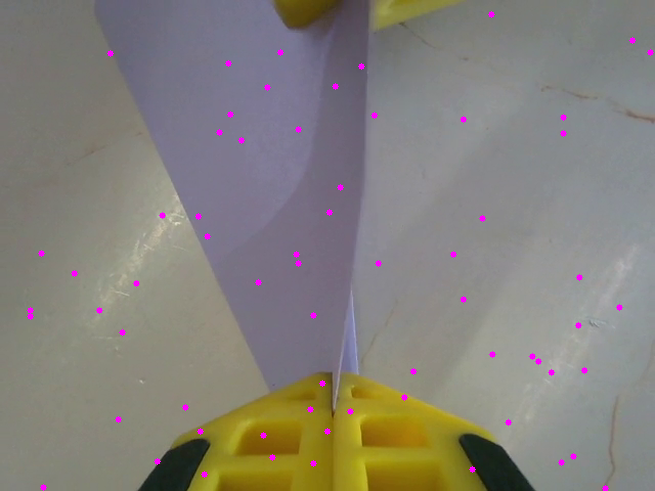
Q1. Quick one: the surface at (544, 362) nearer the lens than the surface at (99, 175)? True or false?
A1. True.

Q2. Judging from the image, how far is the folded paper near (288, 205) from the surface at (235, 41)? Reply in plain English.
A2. The actual distance between the folded paper near (288, 205) and the surface at (235, 41) is close to 5.8 cm.

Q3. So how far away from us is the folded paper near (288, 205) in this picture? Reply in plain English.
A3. Relative to the camera, the folded paper near (288, 205) sits at a depth of 12.0 cm.

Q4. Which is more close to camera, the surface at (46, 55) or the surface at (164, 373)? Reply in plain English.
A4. Comparing the surface at (46, 55) and the surface at (164, 373), the smaller distance from the camera belongs to the surface at (164, 373).

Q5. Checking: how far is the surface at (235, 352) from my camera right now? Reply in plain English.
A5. The surface at (235, 352) sits 11.6 cm from the camera.

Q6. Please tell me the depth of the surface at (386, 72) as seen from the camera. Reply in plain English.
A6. The camera is separated from the surface at (386, 72) by 12.3 cm.

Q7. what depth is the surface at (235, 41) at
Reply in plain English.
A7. The surface at (235, 41) has a depth from the camera of 13.0 cm.

